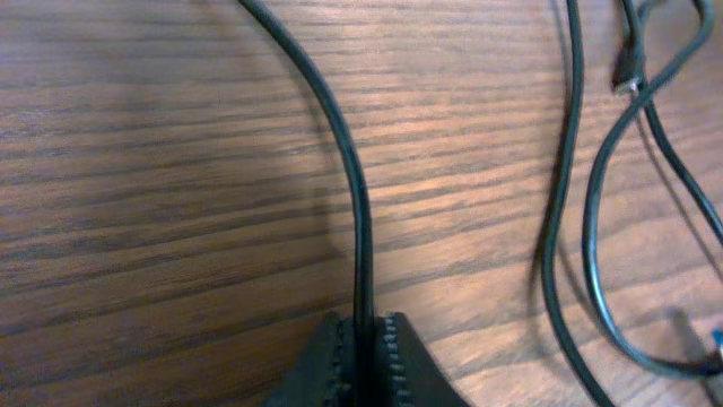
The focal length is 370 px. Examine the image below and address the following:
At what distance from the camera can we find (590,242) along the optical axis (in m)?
0.143

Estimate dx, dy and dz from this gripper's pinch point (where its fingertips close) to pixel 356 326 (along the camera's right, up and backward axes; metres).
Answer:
(-0.001, 0.001, -0.002)

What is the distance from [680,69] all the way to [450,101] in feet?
0.579

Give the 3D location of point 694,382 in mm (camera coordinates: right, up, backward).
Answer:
(136, -74, -150)

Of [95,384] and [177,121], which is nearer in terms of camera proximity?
[95,384]

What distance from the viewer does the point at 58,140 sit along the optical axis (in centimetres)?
9.0

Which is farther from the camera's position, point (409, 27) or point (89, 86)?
point (409, 27)

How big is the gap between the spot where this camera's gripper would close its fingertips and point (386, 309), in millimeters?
17

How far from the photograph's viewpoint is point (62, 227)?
86 millimetres

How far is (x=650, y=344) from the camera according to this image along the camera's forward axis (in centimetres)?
14.7

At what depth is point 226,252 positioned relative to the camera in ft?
0.320

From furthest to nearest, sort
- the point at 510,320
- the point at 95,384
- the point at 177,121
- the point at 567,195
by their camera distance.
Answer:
1. the point at 567,195
2. the point at 510,320
3. the point at 177,121
4. the point at 95,384

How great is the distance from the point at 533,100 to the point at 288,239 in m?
0.124

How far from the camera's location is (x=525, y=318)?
128mm

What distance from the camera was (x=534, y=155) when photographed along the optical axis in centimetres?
15.1

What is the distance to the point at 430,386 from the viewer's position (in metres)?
0.060

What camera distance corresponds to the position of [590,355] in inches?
5.28

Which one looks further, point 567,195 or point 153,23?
point 567,195

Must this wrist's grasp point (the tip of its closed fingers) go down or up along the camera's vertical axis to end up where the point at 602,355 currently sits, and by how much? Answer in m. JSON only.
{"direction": "down", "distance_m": 0.023}

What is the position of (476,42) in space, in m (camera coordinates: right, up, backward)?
(0.048, 0.069, -0.157)

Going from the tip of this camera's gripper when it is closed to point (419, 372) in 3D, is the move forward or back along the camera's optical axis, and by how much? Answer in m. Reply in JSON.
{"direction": "back", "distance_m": 0.031}

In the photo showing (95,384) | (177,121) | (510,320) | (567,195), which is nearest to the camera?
(95,384)

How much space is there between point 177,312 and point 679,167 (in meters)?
0.231

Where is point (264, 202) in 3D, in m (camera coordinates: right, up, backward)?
(-0.028, 0.000, -0.105)

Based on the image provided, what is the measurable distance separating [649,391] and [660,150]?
118 millimetres

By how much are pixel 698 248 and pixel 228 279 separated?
214 millimetres

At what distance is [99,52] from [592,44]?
0.216 meters
